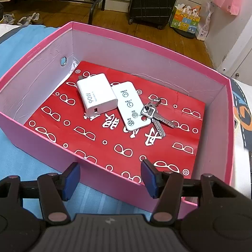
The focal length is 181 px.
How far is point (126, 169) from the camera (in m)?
0.23
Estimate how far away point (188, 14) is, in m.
1.28
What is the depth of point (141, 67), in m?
0.29
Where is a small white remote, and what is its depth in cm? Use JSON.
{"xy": [132, 107], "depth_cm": 27.4}
